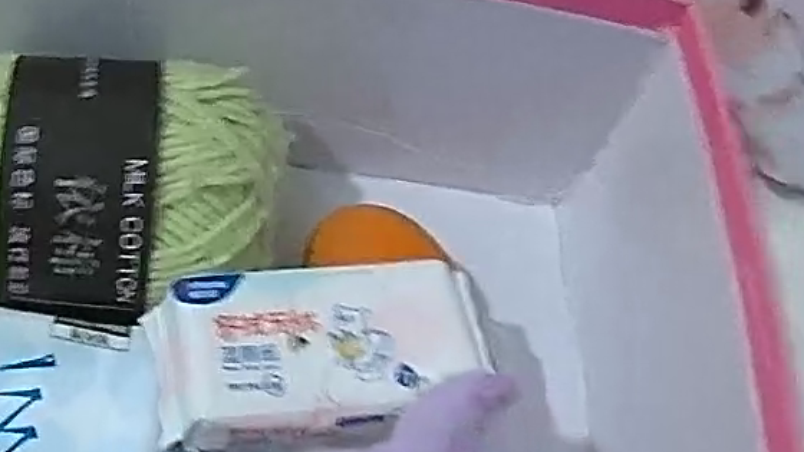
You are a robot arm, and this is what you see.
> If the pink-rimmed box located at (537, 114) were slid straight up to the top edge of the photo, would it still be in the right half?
yes
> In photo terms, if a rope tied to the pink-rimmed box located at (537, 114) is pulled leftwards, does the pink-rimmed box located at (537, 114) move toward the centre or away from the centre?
toward the centre
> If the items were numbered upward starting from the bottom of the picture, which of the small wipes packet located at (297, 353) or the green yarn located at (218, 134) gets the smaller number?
the small wipes packet
